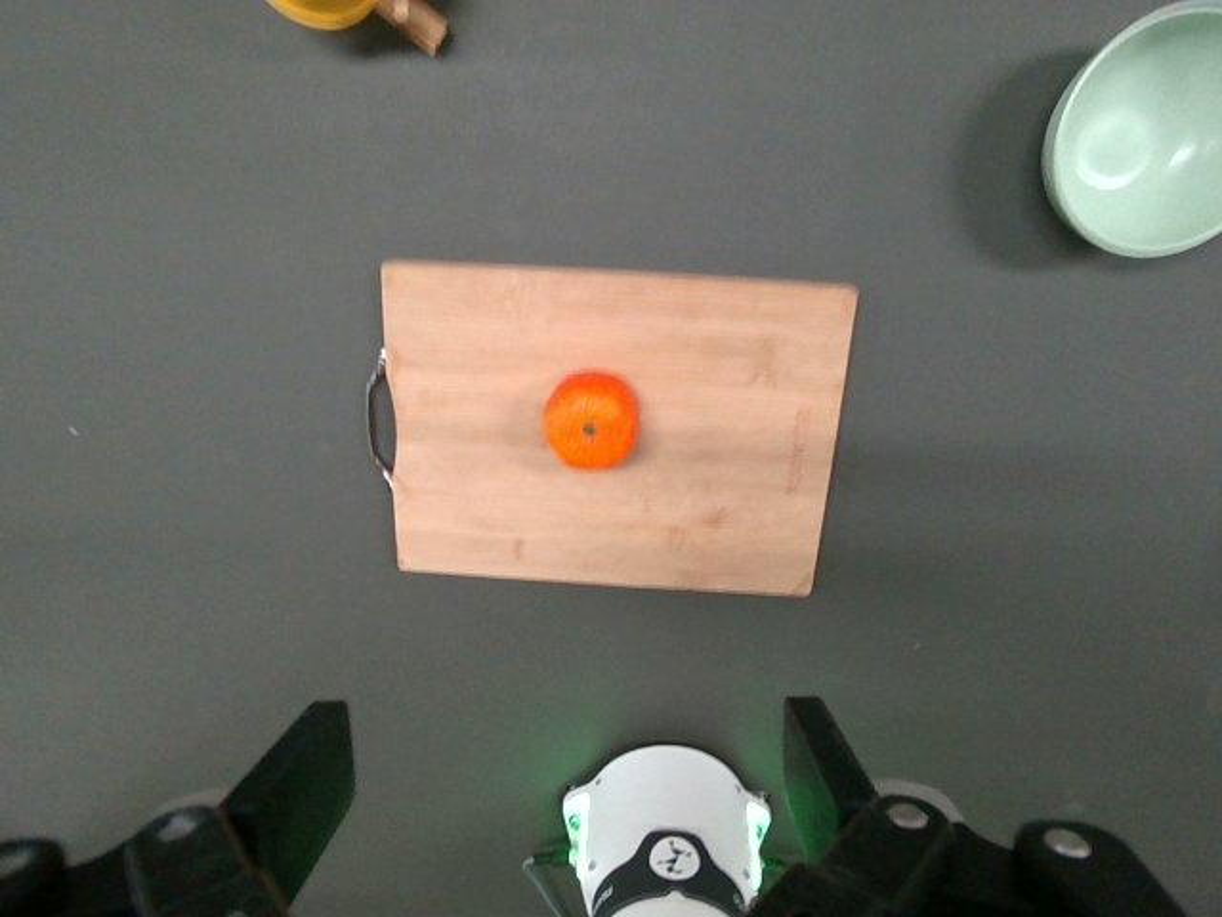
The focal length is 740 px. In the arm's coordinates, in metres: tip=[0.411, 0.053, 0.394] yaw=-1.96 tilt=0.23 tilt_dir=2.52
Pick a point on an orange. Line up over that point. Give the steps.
Orange: pixel (592, 411)
Going straight down, the gripper lands at: (629, 396)
Gap right in the picture ≈ -0.023 m
Gap up in the picture ≈ -0.005 m
Picture right, in the arm's axes = (cos(yaw), sin(yaw)) = (cos(-1.96), sin(-1.96)) = (-0.379, -0.925)
Picture up, in the arm's axes = (-sin(yaw), cos(yaw)) = (0.925, -0.379)
Move = gap right × picture right + gap up × picture up = -0.023 × (-0.379, -0.925) + (-0.005) × (0.925, -0.379) = (0.004, 0.023) m
Goal = tip + move = (0.411, 0.053) + (0.004, 0.023) = (0.415, 0.076) m
Distance to move = √(0.004² + 0.023²) = 0.023 m
Lined up before moving (within 0.02 m)? 0.023 ≥ 0.02, so no
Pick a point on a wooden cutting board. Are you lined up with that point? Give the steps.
Wooden cutting board: pixel (732, 362)
Going straight down, the gripper lands at: (629, 396)
Gap right in the picture ≈ 0.072 m
Gap up in the picture ≈ 0.018 m
Picture right, in the arm's axes = (cos(yaw), sin(yaw)) = (cos(-1.96), sin(-1.96)) = (-0.379, -0.925)
Picture up, in the arm's axes = (-sin(yaw), cos(yaw)) = (0.925, -0.379)
Move = gap right × picture right + gap up × picture up = 0.072 × (-0.379, -0.925) + 0.018 × (0.925, -0.379) = (-0.011, -0.073) m
Goal = tip + move = (0.411, 0.053) + (-0.011, -0.073) = (0.400, -0.020) m
Distance to move = √((-0.011)² + (-0.073)²) = 0.074 m
Lined up (within 0.02 m)? 0.074 ≥ 0.02, so no
